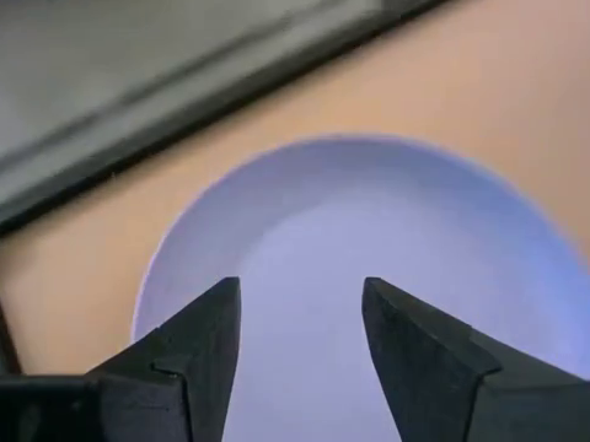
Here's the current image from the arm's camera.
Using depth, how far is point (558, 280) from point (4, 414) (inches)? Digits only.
11.0
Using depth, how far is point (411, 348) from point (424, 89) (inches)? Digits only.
13.1
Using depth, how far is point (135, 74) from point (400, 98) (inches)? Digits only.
10.3
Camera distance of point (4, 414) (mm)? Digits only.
33
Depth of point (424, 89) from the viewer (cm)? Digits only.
36.5
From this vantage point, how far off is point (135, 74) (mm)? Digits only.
398
